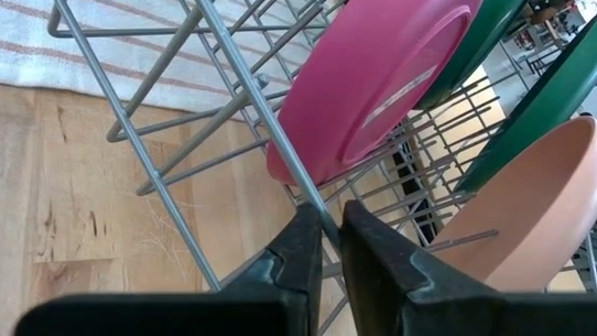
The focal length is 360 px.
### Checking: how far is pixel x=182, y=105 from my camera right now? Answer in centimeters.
roughly 28.3 centimeters

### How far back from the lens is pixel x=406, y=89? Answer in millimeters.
roughly 239 millimeters

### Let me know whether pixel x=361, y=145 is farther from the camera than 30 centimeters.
no

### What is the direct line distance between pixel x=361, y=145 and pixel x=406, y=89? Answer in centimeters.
roughly 4.9 centimeters

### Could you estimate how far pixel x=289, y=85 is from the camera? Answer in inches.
roughly 15.2 inches

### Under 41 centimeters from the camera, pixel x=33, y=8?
yes

